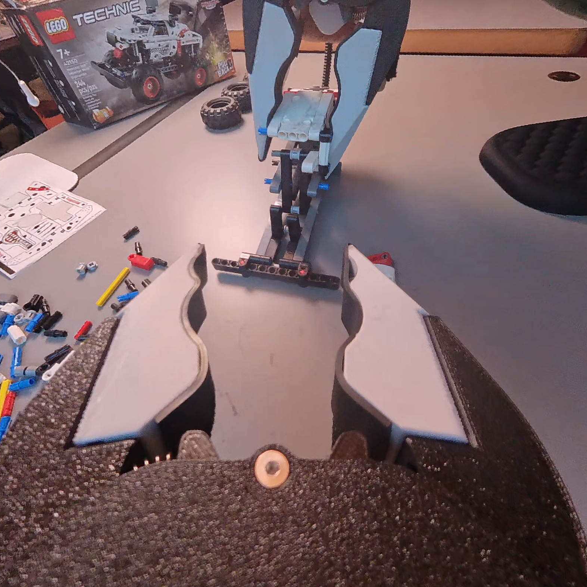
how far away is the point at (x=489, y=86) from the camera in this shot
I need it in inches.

Roughly 16.2 in from the viewpoint.

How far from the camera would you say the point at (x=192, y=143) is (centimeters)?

The camera is 38.3 cm from the point at (x=192, y=143).

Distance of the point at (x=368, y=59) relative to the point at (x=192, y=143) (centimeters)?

~27.3 cm

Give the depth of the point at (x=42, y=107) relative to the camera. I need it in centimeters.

166.5 cm or so.

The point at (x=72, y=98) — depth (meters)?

Somewhere near 0.401 m.

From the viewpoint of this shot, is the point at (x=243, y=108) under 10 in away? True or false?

False.

